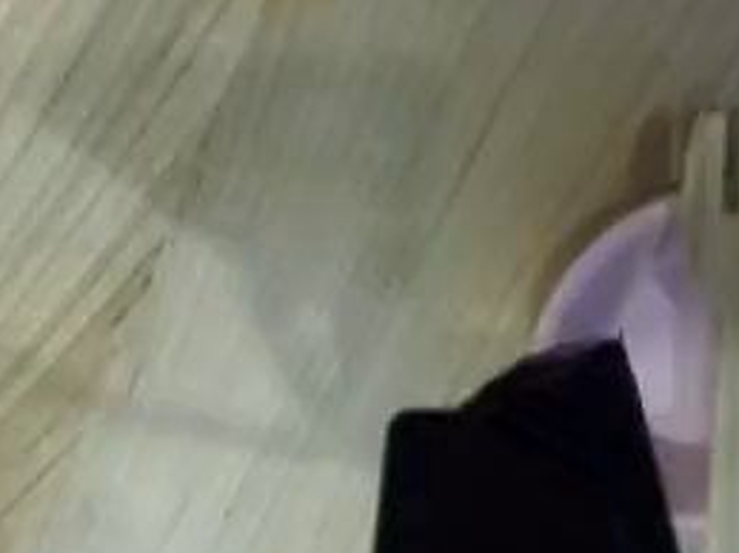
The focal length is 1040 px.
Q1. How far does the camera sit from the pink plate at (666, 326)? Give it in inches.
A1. 8.0 in.

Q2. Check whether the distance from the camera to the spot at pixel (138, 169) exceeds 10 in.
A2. No.

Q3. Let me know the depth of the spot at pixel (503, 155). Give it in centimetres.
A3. 19.5 cm.

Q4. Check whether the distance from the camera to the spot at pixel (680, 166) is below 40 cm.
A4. Yes.

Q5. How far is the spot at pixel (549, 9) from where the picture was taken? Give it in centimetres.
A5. 18.3 cm.

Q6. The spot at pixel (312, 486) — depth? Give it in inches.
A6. 9.0 in.

